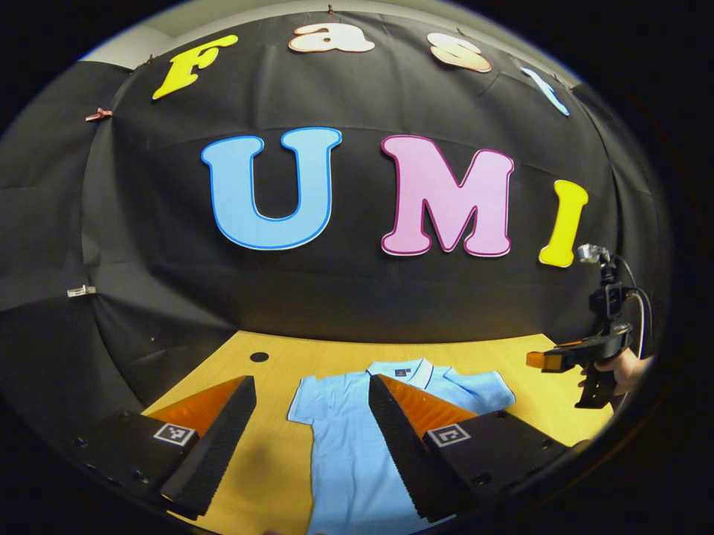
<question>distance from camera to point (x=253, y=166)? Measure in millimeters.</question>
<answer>448</answer>
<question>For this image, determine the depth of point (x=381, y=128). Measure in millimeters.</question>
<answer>440</answer>
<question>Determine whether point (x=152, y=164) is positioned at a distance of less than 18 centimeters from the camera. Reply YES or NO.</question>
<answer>NO</answer>
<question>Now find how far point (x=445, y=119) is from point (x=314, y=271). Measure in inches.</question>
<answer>21.2</answer>
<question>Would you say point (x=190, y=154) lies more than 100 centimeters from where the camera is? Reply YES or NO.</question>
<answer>NO</answer>
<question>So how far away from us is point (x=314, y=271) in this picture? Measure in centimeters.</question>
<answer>55.2</answer>
